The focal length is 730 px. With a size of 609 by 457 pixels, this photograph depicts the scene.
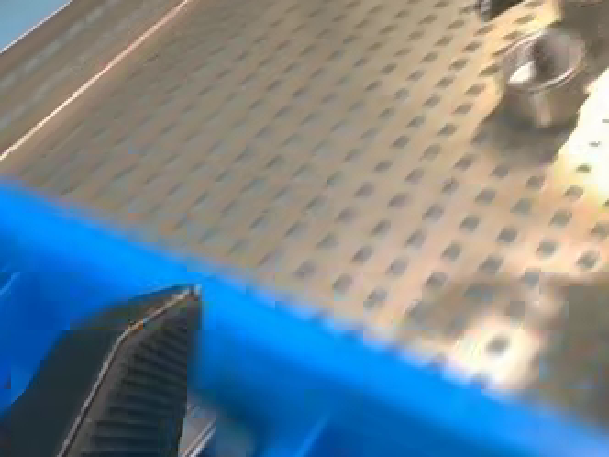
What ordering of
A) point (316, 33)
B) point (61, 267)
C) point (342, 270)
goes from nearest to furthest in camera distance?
point (61, 267) < point (342, 270) < point (316, 33)

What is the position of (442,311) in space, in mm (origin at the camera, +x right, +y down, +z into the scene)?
(49, 29, 249)

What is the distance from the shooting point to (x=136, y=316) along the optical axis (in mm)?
86

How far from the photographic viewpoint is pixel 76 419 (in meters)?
0.07

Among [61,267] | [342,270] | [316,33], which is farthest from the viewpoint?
[316,33]

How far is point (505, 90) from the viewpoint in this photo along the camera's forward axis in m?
0.29

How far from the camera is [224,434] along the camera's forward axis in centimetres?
19.4

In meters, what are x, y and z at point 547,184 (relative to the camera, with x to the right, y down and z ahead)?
(0.096, -0.017, 0.279)

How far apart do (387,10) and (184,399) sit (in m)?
0.33

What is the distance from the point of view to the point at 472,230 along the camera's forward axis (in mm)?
271

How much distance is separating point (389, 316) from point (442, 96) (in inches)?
4.88

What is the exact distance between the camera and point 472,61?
34.0 centimetres

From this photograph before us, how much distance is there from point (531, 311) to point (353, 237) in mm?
75

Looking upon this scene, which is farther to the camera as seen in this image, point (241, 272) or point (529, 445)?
point (241, 272)

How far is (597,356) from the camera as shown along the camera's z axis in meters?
0.22

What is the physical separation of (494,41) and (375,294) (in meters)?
0.16

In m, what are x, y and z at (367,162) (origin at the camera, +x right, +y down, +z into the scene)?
(0.028, -0.028, 0.308)

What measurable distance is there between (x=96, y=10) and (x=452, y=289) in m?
0.24

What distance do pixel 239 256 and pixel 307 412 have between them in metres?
0.12

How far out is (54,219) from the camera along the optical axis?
0.22m

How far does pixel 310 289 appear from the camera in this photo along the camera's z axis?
26.8 cm

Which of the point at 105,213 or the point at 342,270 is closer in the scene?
the point at 342,270

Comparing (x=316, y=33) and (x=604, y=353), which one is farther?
(x=316, y=33)
